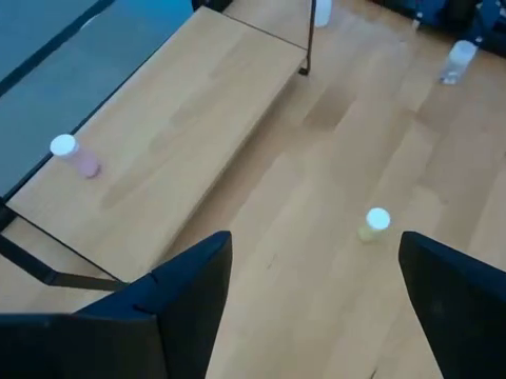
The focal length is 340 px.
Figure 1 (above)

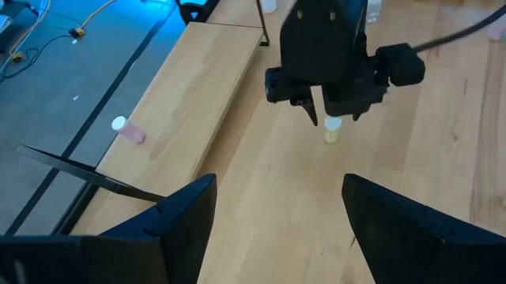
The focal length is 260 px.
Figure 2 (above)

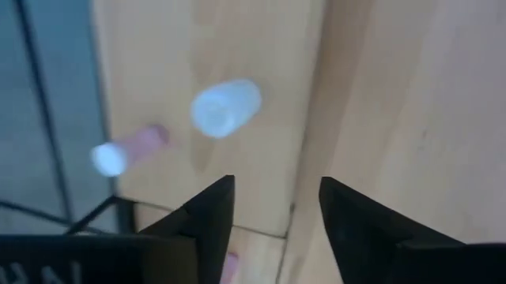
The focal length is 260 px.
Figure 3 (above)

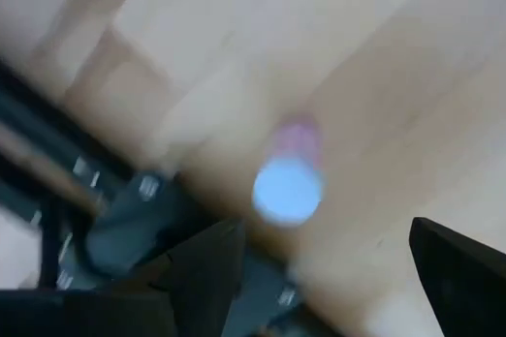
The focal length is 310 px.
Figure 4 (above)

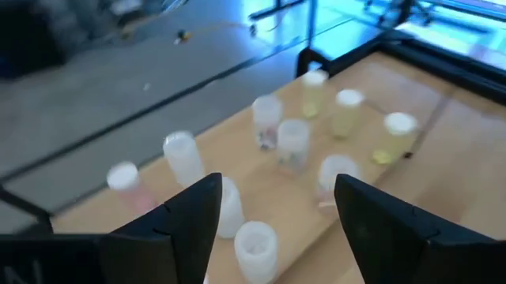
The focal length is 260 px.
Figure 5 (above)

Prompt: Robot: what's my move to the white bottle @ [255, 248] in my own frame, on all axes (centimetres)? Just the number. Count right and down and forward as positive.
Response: (-1.1, 8.3, 5.6)

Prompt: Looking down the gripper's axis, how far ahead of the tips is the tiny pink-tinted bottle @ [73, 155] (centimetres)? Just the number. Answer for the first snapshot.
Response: 27.3

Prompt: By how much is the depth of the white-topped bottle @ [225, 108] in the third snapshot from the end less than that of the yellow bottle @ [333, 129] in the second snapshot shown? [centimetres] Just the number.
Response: 24.6

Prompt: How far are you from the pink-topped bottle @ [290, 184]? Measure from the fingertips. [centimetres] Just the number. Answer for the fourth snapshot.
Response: 2.5

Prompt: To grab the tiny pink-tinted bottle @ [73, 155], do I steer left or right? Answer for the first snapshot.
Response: left

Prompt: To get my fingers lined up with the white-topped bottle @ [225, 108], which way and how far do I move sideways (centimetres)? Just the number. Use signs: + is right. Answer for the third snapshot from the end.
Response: -2.9

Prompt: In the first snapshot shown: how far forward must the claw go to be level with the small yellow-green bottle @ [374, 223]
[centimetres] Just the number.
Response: 26.0

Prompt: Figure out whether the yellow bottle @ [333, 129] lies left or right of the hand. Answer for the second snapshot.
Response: right

